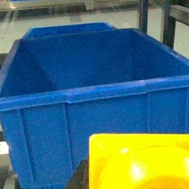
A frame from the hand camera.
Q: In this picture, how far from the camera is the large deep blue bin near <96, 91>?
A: Roughly 46.2 centimeters.
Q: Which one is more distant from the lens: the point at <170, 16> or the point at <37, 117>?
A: The point at <170, 16>.
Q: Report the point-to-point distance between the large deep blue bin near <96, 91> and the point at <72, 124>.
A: It comes to 6.6 centimeters.
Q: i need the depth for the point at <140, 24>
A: 128.2 centimeters or so.
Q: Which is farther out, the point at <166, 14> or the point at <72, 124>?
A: I think the point at <166, 14>.
